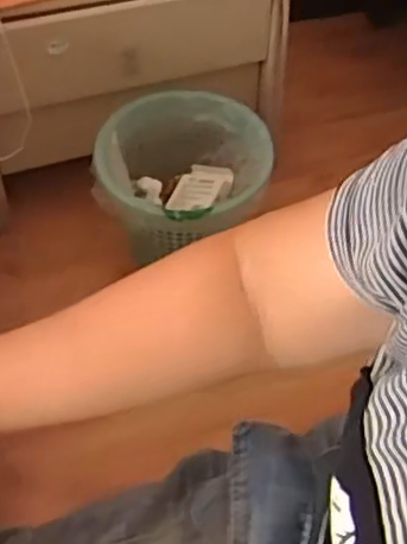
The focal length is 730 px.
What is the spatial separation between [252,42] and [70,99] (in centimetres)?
29.2

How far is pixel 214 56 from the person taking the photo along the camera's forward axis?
1100mm

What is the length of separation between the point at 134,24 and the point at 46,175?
0.320m

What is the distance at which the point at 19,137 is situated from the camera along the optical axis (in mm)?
1097

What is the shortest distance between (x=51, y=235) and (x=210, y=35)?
41.6 cm

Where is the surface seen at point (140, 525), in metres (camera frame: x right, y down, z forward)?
(-0.039, 0.157, 0.502)

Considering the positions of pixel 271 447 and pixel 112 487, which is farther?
pixel 112 487

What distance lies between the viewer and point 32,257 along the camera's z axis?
119.4cm

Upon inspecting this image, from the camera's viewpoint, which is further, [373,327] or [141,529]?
[141,529]

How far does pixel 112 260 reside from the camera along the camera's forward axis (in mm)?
1226

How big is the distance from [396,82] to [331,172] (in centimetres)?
30.0

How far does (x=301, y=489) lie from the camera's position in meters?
0.499

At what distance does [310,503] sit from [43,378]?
187 millimetres

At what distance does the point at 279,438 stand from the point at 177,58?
27.77 inches

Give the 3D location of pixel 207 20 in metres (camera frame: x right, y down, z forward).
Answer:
(0.005, -0.374, 1.047)

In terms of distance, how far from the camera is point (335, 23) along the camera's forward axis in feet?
5.259

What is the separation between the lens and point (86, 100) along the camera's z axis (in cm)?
109.0

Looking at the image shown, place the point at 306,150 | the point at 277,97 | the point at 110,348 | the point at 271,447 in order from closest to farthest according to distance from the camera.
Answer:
the point at 110,348
the point at 271,447
the point at 277,97
the point at 306,150

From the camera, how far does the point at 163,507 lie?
51.9cm

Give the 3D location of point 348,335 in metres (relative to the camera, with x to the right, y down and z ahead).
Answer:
(0.084, 0.035, 0.430)

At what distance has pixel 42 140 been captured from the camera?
1120 millimetres

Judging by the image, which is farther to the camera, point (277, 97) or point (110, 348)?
point (277, 97)

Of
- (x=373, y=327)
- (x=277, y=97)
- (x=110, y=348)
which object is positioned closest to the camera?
(x=373, y=327)
